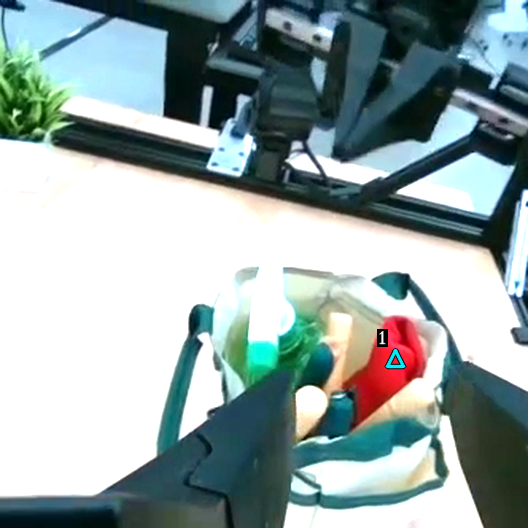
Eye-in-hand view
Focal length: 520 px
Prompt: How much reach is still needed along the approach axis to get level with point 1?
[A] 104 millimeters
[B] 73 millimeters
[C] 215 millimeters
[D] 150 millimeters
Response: C

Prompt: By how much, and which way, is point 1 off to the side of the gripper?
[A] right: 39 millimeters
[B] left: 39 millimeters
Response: A

